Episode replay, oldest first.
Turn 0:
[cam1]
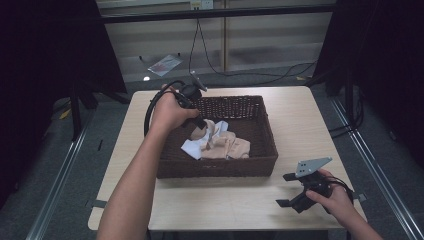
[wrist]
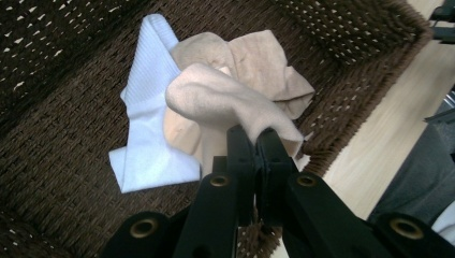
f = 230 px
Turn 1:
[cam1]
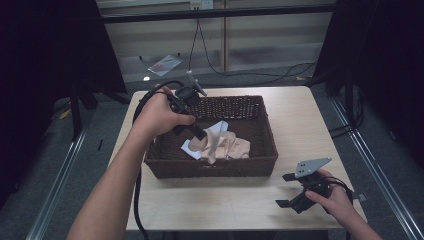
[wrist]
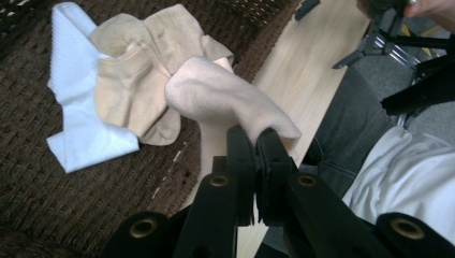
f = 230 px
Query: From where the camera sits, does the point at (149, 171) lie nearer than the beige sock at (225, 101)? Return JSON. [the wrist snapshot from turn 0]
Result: {"answer": false}
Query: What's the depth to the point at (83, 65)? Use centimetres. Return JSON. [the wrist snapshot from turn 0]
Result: {"answer_cm": 25.5}
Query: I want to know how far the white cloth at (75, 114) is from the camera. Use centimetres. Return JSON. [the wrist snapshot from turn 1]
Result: {"answer_cm": 27.3}
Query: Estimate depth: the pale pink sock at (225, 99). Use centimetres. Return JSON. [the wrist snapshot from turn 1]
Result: {"answer_cm": 11.8}
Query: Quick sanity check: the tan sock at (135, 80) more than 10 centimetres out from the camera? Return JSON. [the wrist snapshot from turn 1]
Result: {"answer": true}
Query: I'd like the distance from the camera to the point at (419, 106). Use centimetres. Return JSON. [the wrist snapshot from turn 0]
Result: {"answer_cm": 35.2}
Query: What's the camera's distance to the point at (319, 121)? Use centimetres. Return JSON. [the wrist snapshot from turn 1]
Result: {"answer_cm": 37.6}
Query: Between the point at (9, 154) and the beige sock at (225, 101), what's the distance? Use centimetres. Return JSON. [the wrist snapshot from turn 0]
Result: {"answer_cm": 25.2}
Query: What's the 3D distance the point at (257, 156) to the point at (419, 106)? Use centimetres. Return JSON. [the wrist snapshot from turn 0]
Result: {"answer_cm": 38.7}
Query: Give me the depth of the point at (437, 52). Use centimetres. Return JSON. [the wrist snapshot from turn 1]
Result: {"answer_cm": 134.0}
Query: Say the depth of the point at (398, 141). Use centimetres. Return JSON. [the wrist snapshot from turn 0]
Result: {"answer_cm": 33.9}
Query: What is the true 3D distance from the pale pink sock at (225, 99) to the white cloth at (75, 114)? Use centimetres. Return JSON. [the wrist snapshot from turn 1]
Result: {"answer_cm": 23.6}
